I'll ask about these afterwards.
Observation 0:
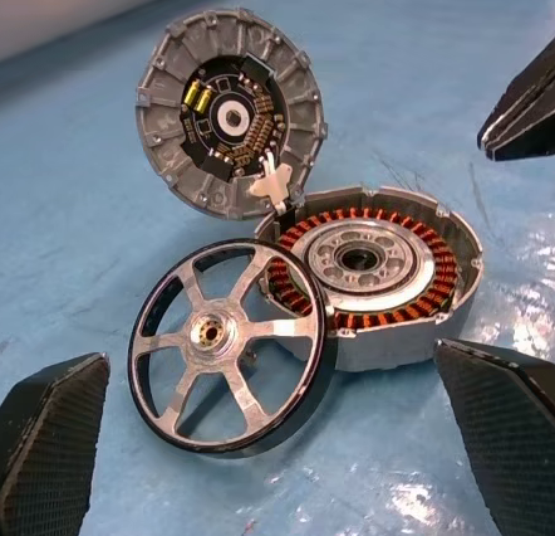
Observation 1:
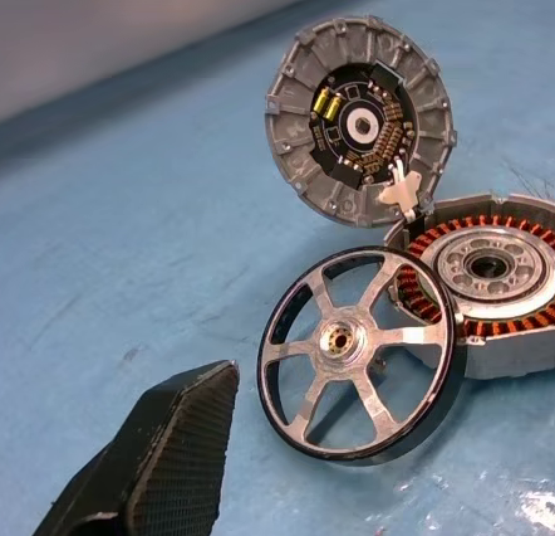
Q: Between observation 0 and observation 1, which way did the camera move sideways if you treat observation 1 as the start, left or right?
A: Right
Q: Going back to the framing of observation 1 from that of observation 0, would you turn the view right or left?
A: Left
